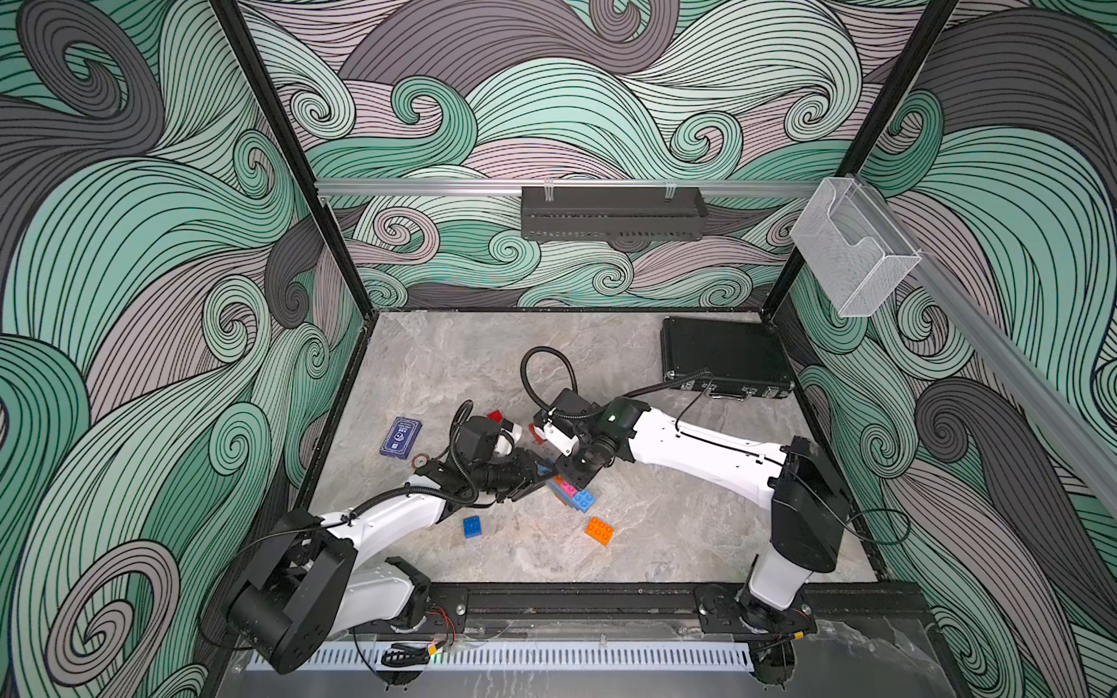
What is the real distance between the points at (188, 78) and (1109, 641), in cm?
147.8
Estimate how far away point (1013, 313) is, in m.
0.625
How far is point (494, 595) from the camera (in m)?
0.779
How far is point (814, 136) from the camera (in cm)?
89.9
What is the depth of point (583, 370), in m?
1.102
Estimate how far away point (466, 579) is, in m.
0.788
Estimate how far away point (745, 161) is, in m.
0.944
